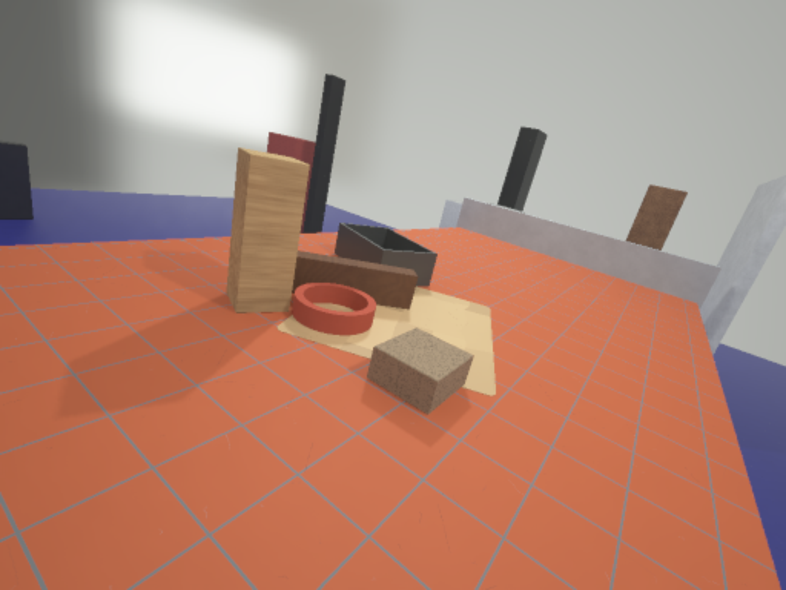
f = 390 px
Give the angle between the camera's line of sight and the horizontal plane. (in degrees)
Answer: approx. 19°
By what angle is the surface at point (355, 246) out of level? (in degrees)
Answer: approx. 90°
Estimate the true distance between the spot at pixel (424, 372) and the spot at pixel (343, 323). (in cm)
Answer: approx. 13.0 cm
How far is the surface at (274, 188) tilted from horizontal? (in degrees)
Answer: approx. 90°
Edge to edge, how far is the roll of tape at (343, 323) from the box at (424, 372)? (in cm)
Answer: approx. 6.0 cm
